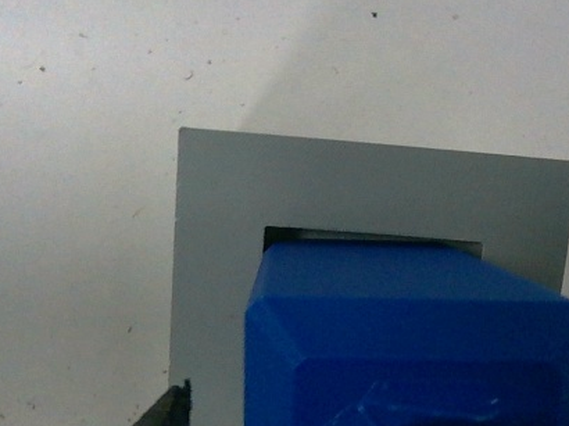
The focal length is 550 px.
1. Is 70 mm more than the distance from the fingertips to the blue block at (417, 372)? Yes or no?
yes
